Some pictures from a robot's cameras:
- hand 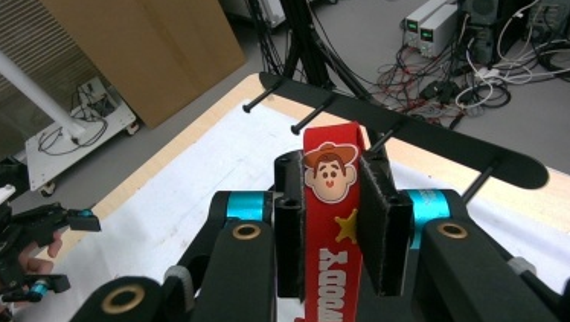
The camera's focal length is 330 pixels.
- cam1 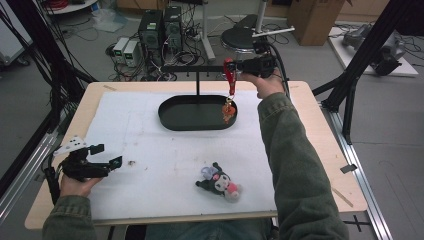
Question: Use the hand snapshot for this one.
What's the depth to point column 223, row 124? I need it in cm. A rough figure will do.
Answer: Point column 223, row 124 sits about 62 cm away.

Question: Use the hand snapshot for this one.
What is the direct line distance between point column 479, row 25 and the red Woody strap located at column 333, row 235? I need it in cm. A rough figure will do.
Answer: Just about 149 cm.

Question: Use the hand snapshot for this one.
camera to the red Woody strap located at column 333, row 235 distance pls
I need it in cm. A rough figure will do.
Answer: The depth is 10 cm.

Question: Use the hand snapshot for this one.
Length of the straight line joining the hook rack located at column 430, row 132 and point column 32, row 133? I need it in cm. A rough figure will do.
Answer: Straight line: 269 cm.

